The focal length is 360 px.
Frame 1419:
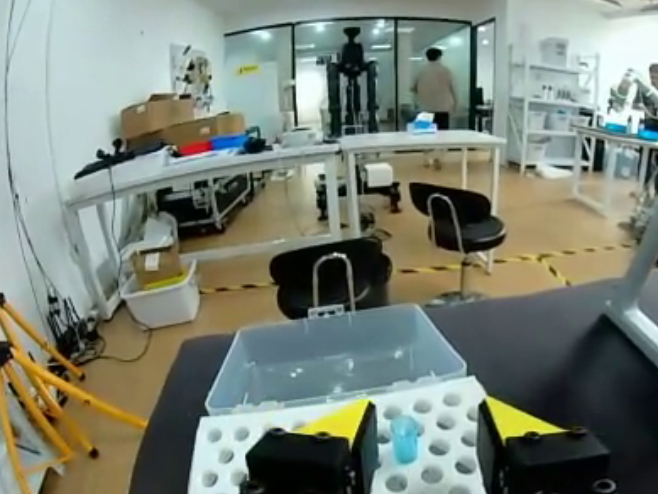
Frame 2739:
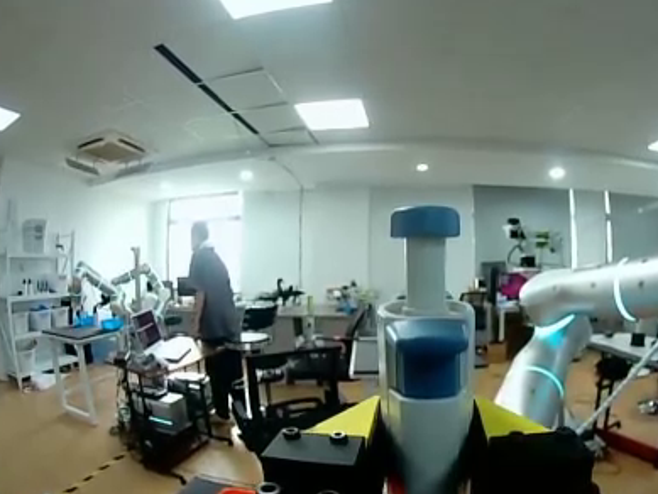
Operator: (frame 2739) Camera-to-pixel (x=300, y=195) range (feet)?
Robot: 17.7
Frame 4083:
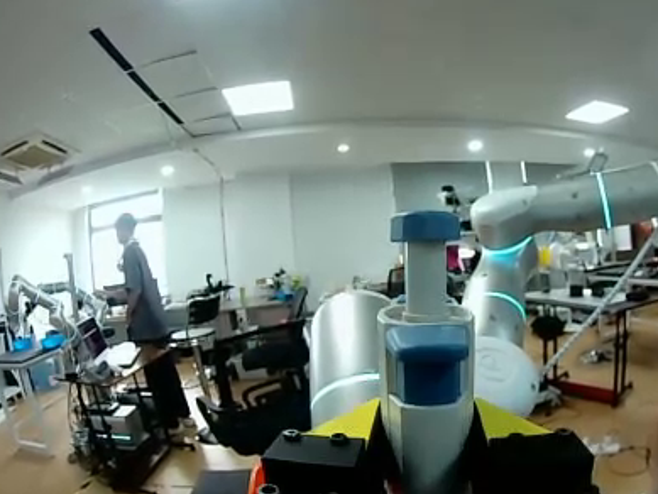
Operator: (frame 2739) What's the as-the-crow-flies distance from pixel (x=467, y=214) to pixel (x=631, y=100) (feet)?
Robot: 10.2
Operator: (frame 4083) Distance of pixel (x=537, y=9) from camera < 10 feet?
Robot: Yes.
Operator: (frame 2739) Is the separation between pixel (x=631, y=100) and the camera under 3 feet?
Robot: No.
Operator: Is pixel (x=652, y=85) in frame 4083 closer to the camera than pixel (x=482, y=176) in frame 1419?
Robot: Yes.
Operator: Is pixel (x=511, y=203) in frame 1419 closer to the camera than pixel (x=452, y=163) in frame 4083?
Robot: Yes.
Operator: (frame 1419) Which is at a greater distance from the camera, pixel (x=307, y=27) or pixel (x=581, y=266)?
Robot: pixel (x=307, y=27)
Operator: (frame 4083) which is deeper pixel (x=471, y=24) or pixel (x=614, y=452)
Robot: pixel (x=471, y=24)
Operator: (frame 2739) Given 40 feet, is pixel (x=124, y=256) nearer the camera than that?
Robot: Yes.
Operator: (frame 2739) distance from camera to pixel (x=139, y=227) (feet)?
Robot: 18.4
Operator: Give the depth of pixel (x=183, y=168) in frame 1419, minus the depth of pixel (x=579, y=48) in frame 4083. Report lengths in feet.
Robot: -1.6
